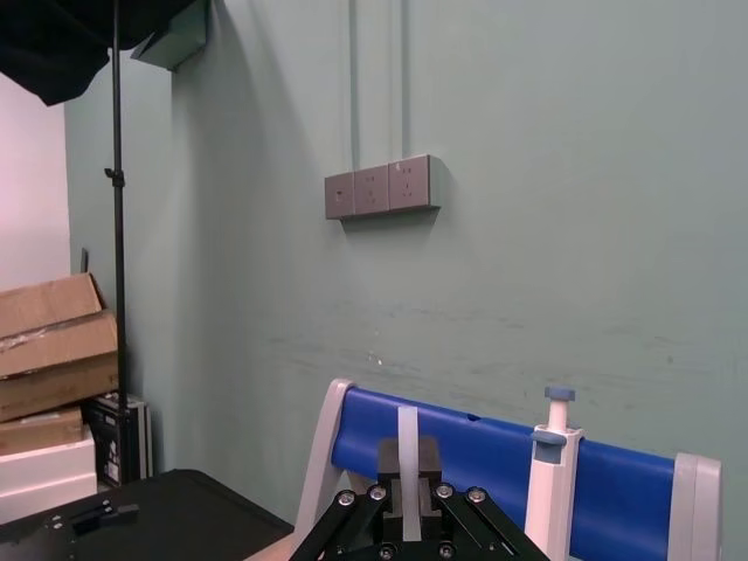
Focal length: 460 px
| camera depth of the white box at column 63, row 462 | 1471 millimetres |
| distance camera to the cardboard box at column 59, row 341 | 1566 millimetres |
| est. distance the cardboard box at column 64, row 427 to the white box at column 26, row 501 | 229 millimetres |
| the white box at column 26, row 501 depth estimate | 1408 millimetres |
